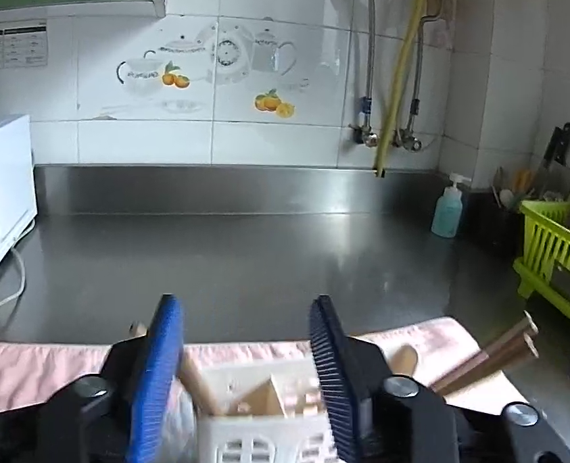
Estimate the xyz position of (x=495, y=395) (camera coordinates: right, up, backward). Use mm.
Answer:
(289, -224, -485)

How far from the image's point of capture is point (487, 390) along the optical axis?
496mm

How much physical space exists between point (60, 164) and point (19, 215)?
0.206 meters

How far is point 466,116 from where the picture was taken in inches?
40.43

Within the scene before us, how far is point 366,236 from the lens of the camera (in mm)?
995

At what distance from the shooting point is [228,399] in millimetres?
327

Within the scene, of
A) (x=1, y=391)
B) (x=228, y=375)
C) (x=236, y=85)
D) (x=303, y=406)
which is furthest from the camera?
(x=236, y=85)

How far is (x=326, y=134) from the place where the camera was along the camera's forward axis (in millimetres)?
1053

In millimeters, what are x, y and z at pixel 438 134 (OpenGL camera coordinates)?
(445, 271, -1119)

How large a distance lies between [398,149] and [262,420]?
0.969 metres

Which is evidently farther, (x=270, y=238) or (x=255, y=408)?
(x=270, y=238)

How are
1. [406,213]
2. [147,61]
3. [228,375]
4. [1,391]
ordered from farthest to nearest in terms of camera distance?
1. [406,213]
2. [147,61]
3. [1,391]
4. [228,375]

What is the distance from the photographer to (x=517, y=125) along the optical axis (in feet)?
3.300

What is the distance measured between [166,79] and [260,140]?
0.904ft

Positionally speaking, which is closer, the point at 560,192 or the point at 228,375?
the point at 228,375

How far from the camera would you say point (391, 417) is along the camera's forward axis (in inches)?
2.89

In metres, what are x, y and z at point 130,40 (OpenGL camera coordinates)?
(-0.349, 0.435, -0.836)

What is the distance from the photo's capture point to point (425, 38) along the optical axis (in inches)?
39.12

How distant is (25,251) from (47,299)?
0.203 meters

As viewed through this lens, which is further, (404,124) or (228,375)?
(404,124)

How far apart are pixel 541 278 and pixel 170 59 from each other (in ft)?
3.052

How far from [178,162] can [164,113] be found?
0.126 metres

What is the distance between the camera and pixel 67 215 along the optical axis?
0.922m
